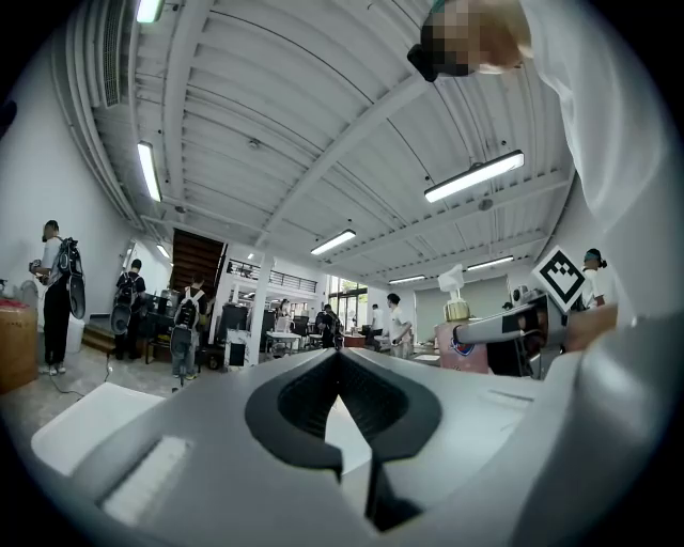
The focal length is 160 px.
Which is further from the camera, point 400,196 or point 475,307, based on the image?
point 475,307

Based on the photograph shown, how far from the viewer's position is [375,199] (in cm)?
226.6

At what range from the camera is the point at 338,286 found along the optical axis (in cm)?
585.2

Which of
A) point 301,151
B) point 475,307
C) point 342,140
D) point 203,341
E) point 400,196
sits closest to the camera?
point 342,140

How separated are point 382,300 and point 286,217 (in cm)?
393.4

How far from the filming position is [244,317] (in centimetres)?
334.0

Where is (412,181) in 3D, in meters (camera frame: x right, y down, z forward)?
(0.975, -1.185, 1.873)

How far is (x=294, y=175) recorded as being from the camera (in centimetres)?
191.7

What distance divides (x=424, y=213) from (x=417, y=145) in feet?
4.16

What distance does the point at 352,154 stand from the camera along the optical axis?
63.04 inches

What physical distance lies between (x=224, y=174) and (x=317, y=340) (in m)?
4.25

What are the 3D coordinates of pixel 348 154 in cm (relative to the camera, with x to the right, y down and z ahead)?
(11.5, -132.8, 160.9)

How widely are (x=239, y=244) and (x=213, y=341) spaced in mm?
2273

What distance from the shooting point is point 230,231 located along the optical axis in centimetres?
317.2

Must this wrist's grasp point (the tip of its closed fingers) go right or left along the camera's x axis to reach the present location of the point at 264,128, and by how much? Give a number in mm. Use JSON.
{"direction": "left", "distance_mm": 785}

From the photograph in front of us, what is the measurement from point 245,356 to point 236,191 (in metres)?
2.93

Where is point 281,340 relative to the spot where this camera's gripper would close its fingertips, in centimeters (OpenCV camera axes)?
(-133.0, 158.2, 329.8)

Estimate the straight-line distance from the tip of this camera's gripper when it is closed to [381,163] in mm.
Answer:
2127

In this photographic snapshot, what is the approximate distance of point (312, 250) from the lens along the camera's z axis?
3.35 metres

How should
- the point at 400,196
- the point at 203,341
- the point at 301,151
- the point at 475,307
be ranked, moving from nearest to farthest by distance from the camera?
the point at 301,151
the point at 400,196
the point at 203,341
the point at 475,307

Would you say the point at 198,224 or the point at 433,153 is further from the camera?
the point at 198,224

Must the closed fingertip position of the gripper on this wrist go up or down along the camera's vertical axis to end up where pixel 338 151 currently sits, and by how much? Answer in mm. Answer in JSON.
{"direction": "up", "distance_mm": 1232}

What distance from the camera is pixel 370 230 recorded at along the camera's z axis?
10.113ft

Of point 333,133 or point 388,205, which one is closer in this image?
point 333,133

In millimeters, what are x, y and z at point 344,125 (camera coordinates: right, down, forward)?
(58, -1442, 1280)

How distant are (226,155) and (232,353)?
3.18 metres

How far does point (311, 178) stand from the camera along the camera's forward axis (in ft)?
5.70
